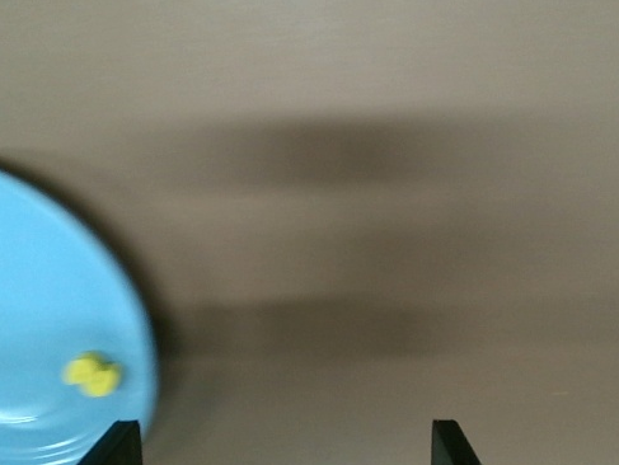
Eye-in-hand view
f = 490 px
Operator: Tell me the distance between the camera and the point at <140, 318>. (Unit: m) Use a full sentence.
Robot: The camera is separated from the point at <140, 318> by 0.227 m.
Operator: What's the distance to the point at <463, 231> from the camera position (m)? Use a full sentence.
Robot: The range from the camera to the point at <463, 231> is 0.233 m.
Operator: Please tell me the depth of the point at <549, 301> as seen from the camera. (Unit: m) Use a full sentence.
Robot: The range from the camera to the point at <549, 301> is 0.243 m.
Operator: What's the distance between the point at <463, 231> and the point at <534, 459> (m)? Use a full sentence.
Robot: Going straight from the point at <463, 231> to the point at <534, 459> covers 0.147 m.
Operator: Of the point at <205, 73> and the point at <534, 459>, which has the smaller depth? Use a full sentence.
Robot: Comparing the point at <205, 73> and the point at <534, 459>, the smaller distance from the camera belongs to the point at <205, 73>.
Operator: What's the depth to the point at <501, 400> (m)? Use a full sentence.
Robot: The point at <501, 400> lies at roughly 0.262 m from the camera.
Operator: Is distance camera to the point at <165, 413> smaller than 0.2 m?
Robot: no
Operator: How long would a straight line from the point at <549, 301> to the point at <165, 413> be (m)? Use a full sentence.
Robot: The point at <549, 301> and the point at <165, 413> sit about 0.212 m from each other.
